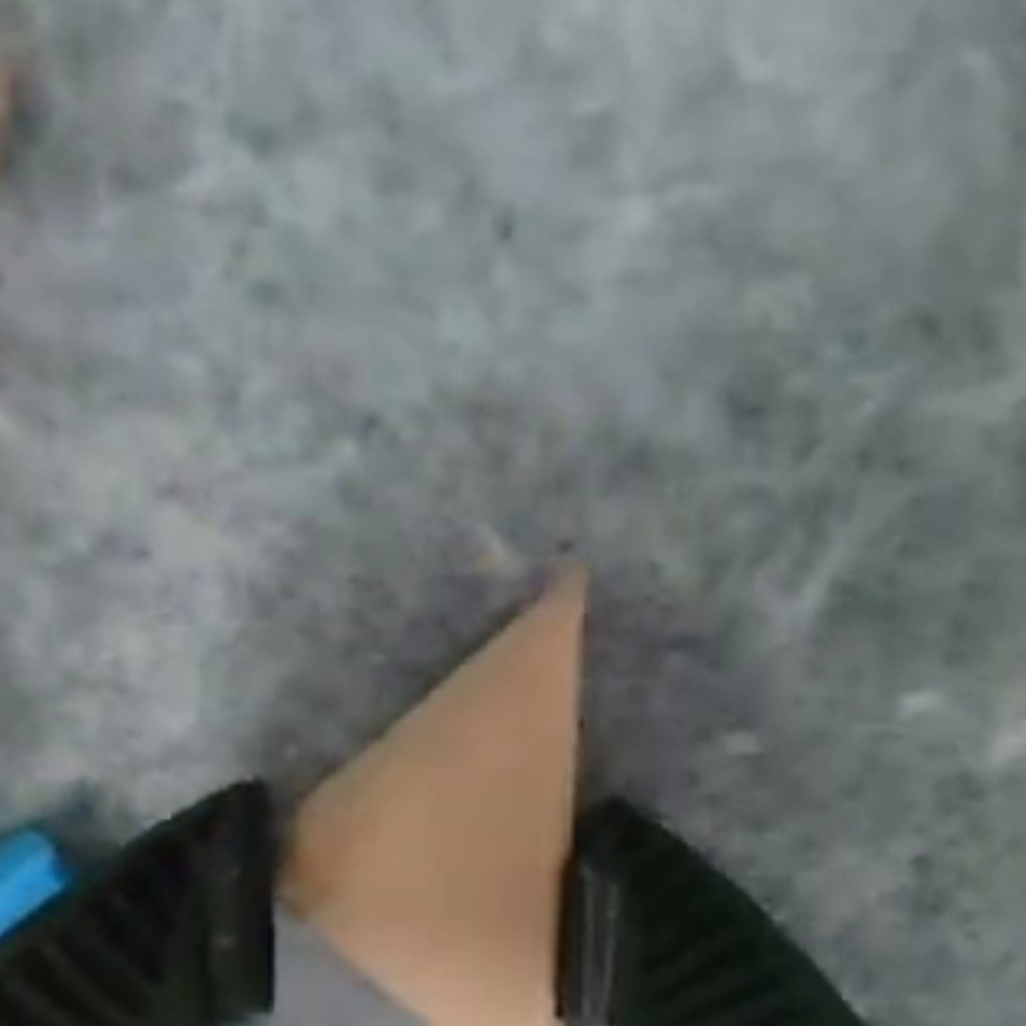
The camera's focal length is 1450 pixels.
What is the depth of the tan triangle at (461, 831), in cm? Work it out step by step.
Real size ~ 2.3 cm
Edges: (295, 821), (569, 838)
Size in pixels = sqrt((569 - 295)**2 + (838 - 821)**2) = 275 px
Depth = focal length * real size / size in pixels = 1450 * 2.3 / 275 = 12.1 cm
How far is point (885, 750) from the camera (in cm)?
12.0
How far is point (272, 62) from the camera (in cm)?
10.1
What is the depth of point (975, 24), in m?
0.101
